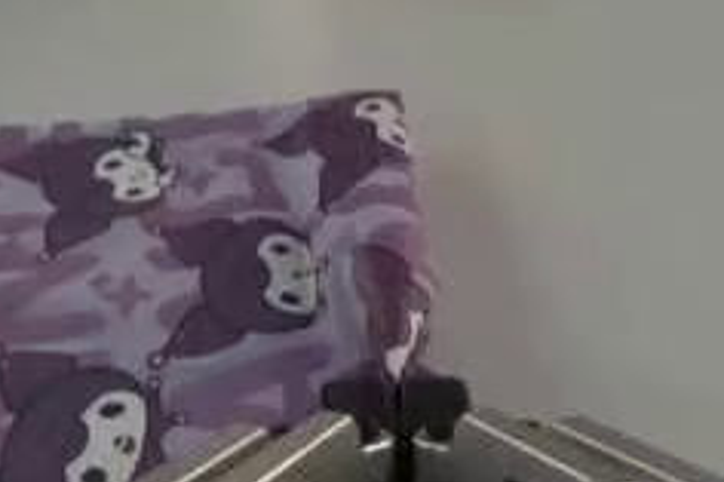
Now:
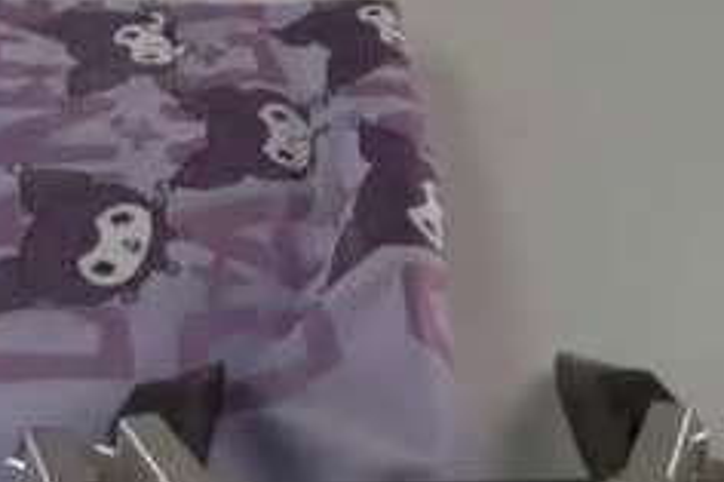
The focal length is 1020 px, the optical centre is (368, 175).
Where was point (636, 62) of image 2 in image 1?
out of view
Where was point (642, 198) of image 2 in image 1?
out of view
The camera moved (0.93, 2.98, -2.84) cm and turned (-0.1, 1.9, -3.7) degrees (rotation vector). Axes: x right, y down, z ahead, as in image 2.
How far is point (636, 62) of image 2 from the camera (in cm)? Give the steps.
Same point in image 1: out of view, so can't triangulate
Depth by eye ≈ 33.8 cm
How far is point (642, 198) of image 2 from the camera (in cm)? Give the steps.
Same point in image 1: out of view, so can't triangulate
Depth by eye ≈ 28.2 cm
